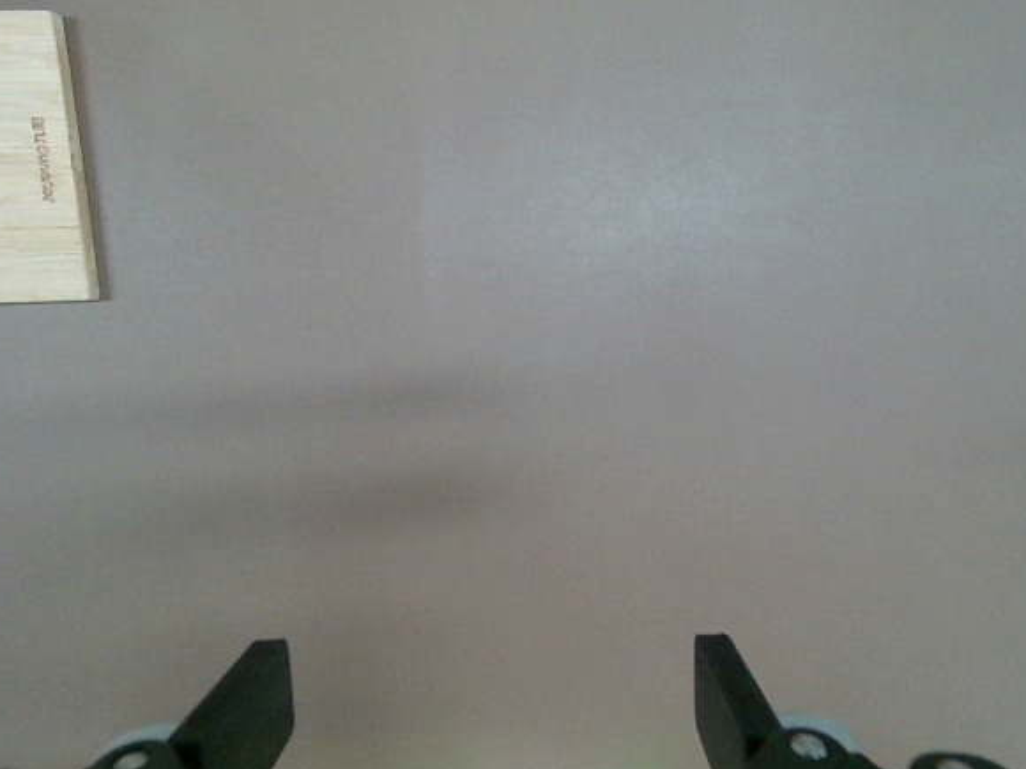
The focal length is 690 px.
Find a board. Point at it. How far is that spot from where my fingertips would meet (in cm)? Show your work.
Where the fingertips would meet: pixel (497, 646), depth: about 16.4 cm
Board: pixel (32, 234), depth: about 58.9 cm
Ahead = object depth - fingertip depth = 58.9 - 16.4 = 42.5 cm
Right of the fingertips: about -43.2 cm
Down from the fingertips: about -20.2 cm
Distance = sqrt(ahead^2 + right^2 + down^2) = sqrt(42.5^2 + (-43.2)^2 + (-20.2)^2) = 63.9 cm
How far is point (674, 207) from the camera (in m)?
0.618
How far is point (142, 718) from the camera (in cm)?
69.1
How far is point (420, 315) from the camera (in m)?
0.630
